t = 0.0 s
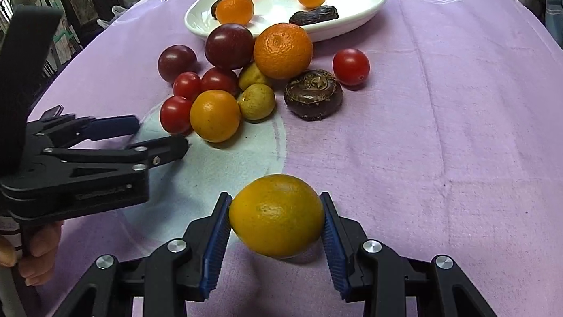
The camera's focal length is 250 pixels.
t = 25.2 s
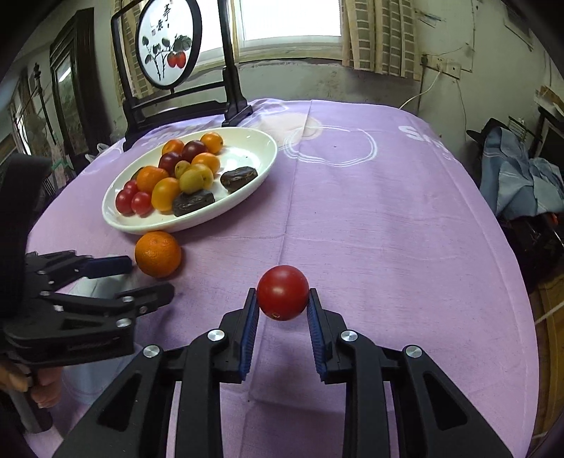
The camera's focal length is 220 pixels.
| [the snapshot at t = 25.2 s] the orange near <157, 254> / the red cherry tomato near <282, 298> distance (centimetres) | 11.7 |
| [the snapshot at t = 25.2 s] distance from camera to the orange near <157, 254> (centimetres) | 15.8 |
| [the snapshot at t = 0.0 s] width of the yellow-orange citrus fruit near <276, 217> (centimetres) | 3.6 |
